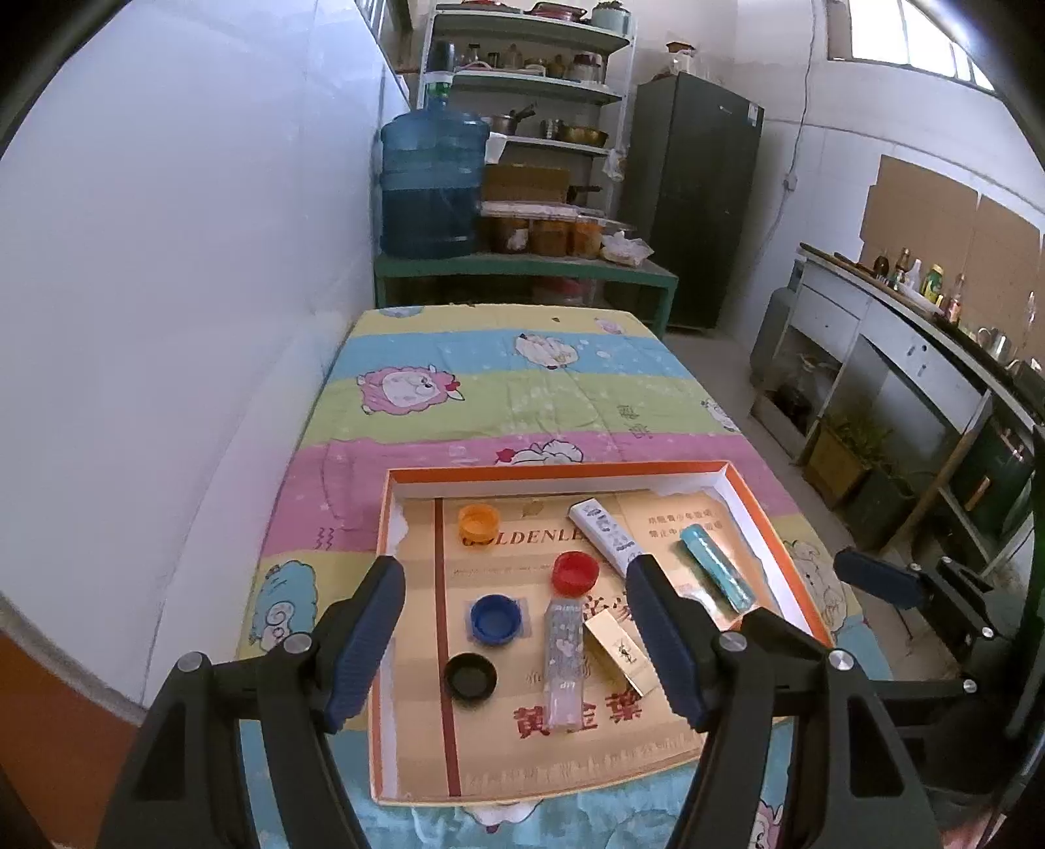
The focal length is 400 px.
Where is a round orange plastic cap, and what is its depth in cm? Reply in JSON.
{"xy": [477, 520], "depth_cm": 29.7}
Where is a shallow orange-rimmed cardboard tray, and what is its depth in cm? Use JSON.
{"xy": [437, 750], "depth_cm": 17.2}
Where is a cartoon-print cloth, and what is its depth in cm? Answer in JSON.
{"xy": [433, 384], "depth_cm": 44.6}
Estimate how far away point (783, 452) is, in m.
1.302
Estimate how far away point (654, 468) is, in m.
0.327
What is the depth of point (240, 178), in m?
0.191
